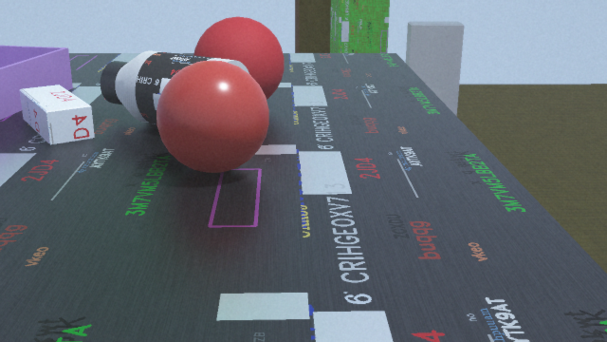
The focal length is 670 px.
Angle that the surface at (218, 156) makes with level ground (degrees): 63°
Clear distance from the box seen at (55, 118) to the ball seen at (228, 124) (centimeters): 7.2 centimeters
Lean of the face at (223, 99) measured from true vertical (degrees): 30°
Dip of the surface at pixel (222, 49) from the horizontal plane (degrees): 64°
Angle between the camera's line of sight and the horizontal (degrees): 20°
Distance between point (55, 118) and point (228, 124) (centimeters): 13.6 centimeters
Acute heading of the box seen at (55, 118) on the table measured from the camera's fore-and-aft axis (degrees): 34°
